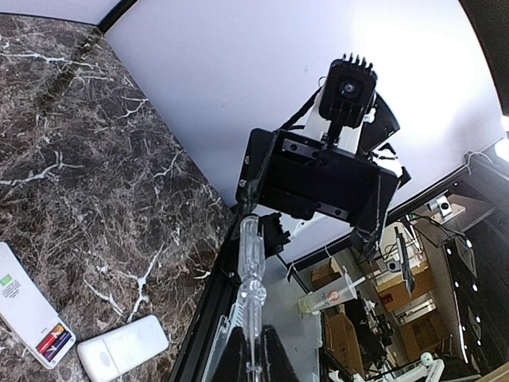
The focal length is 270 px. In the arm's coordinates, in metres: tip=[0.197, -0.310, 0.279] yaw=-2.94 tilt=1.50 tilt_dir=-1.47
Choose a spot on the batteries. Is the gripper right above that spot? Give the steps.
Batteries: pixel (50, 344)
Spot straight below the gripper: (38, 378)
Gap right in the picture: about -0.007 m, ignoring height (the point only appears right of the landing spot because of the viewpoint)
Gap up in the picture: about 0.038 m
Picture right, in the arm's axes = (cos(yaw), sin(yaw)) = (cos(-2.94), sin(-2.94)) = (-0.980, -0.200)
Picture up, in the arm's axes = (-sin(yaw), cos(yaw)) = (0.200, -0.980)
Move = gap right * picture right + gap up * picture up = -0.007 * (-0.980, -0.200) + 0.038 * (0.200, -0.980) = (0.014, -0.036) m
New position = tip + move = (0.197, -0.310) + (0.014, -0.036) = (0.211, -0.346) m
Length of the move = sqrt(0.014^2 + (-0.036)^2) = 0.039 m
Lined up (within 0.02 m)? 0.039 >= 0.02, so no
